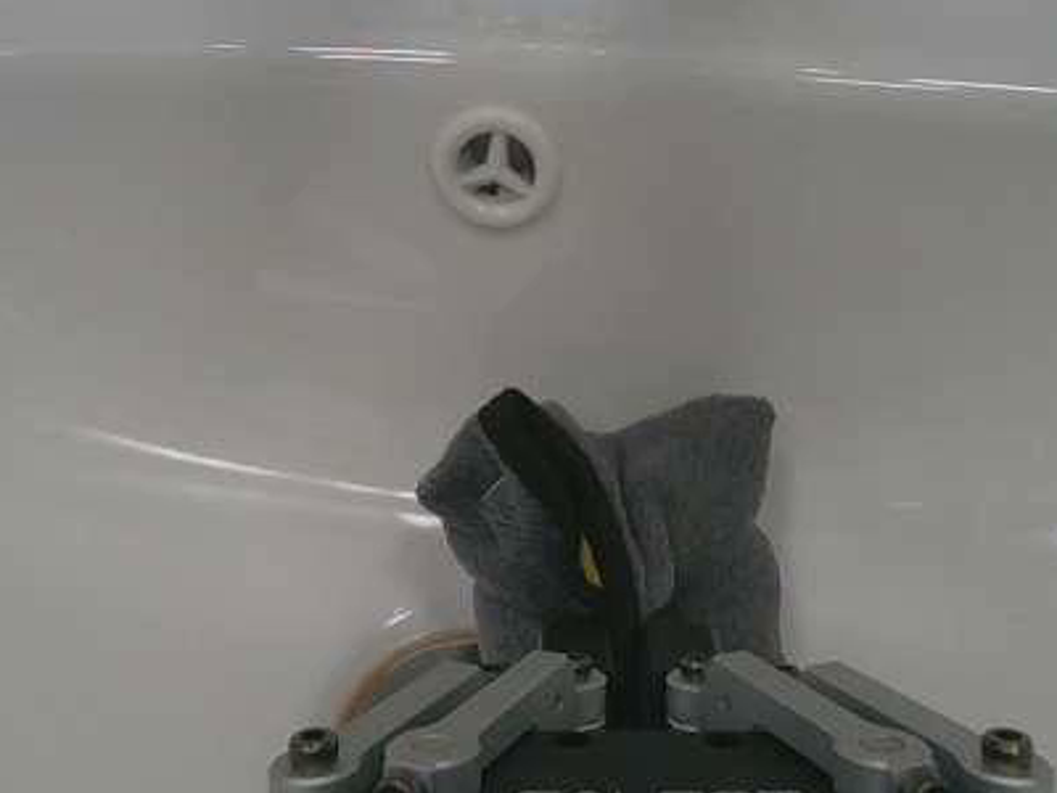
the drain real width: 0.03 meters
the drain depth value: 0.24 meters
